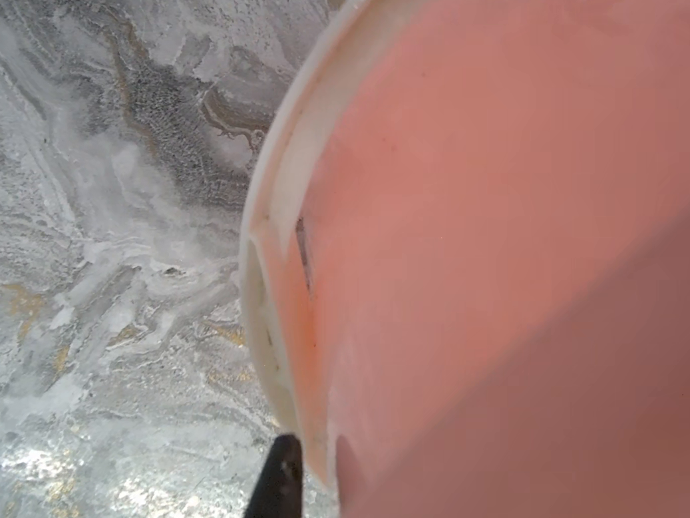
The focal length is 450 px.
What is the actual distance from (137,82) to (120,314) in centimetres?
10.2

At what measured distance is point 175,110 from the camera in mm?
208

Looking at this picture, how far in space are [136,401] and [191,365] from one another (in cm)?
2.8

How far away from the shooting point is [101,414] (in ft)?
0.67

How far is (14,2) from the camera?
0.19m

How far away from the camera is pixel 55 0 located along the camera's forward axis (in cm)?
19.1

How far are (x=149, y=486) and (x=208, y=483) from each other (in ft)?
0.09

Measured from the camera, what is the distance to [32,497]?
0.20 metres

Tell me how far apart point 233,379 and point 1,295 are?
10.7 cm

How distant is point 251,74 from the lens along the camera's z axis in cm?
21.6

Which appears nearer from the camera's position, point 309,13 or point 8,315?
point 8,315

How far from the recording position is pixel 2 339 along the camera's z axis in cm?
19.3

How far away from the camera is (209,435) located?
0.22 meters

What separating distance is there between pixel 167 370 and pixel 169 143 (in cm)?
10.0

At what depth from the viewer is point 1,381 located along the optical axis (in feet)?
0.64

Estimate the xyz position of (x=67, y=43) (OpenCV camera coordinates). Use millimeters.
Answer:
(-128, -93, 194)

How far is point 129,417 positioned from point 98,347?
1.29 inches

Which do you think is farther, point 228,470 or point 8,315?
point 228,470

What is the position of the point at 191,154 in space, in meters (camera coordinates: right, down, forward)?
(-0.075, -0.048, 0.211)

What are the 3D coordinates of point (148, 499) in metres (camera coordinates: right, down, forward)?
(-0.090, 0.101, 0.212)

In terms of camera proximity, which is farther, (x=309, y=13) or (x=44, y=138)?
(x=309, y=13)
